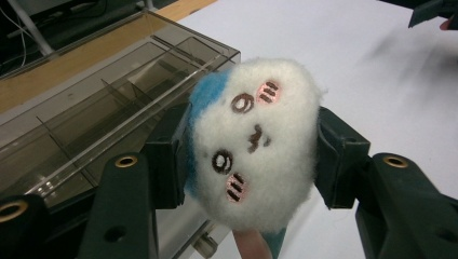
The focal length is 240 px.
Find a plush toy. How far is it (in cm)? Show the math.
Position in the image: (255, 100)
Edge pixels: (190, 151), (314, 161)
Size in pixels = √((314 − 190)² + (161 − 151)²) = 124 px
True size ≈ 4.9 cm
Distance from the camera = focal length × true size ÷ size in pixels = 240 × 4.9 ÷ 124 = 9.5 cm
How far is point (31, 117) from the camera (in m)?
0.224
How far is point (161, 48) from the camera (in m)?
0.270
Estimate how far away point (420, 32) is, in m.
0.406
